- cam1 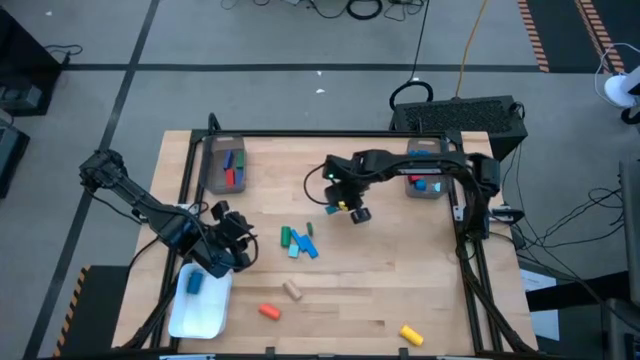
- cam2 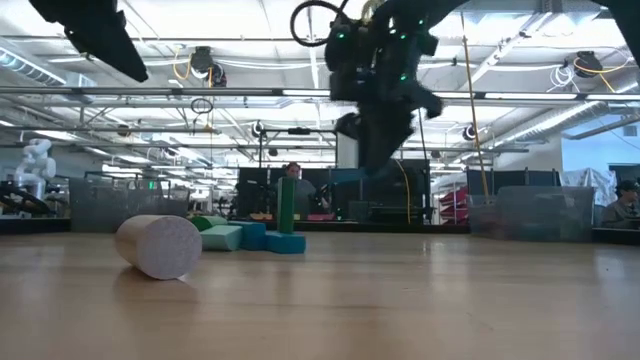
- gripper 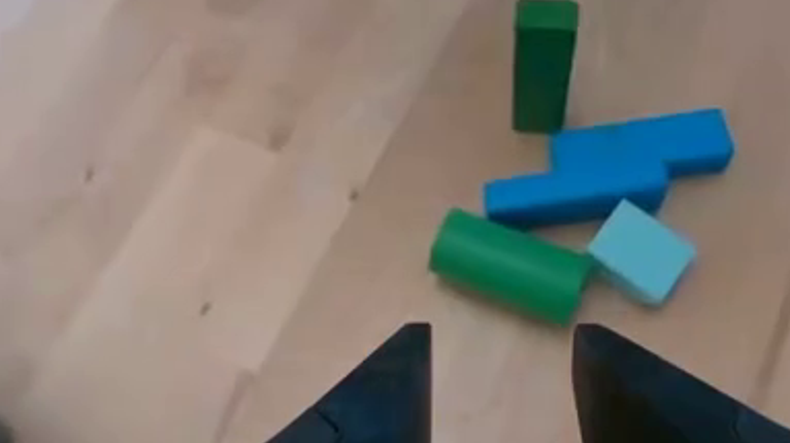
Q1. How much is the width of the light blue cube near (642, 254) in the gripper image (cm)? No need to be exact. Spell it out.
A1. four centimetres

